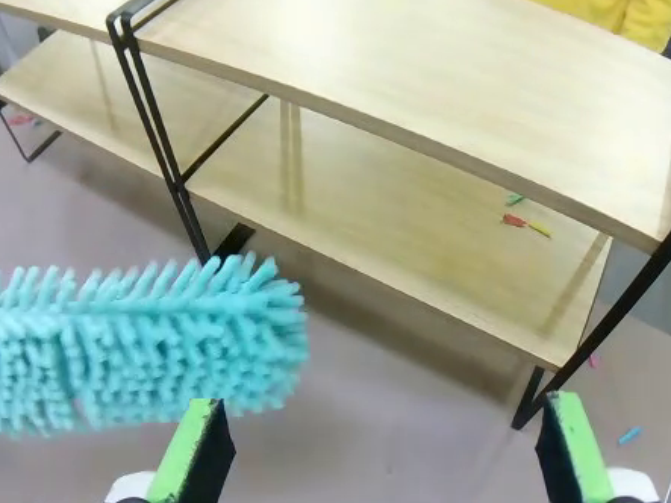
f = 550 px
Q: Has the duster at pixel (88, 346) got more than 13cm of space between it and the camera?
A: Yes
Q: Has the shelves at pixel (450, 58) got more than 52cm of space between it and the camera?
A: No
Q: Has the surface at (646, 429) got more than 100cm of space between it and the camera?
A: No
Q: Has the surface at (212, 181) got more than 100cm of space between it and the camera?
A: No
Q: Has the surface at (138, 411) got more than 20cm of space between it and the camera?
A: Yes
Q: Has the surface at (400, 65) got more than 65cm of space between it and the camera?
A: No
